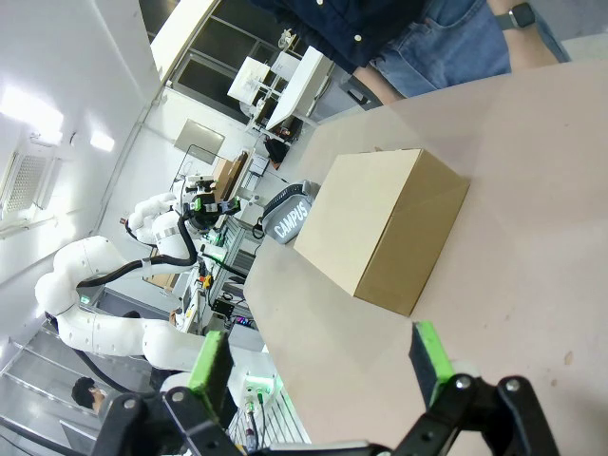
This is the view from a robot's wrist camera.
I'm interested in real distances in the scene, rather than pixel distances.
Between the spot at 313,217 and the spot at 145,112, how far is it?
Best guess: 580.6 centimetres.

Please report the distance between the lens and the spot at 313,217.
About 56.0 centimetres.

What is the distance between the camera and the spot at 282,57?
Estimated at 439.4 centimetres.

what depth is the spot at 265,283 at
The spot at 265,283 sits about 91.7 centimetres away.

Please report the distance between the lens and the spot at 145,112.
Depth: 523.1 centimetres.

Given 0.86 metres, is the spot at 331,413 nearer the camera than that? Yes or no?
Yes.

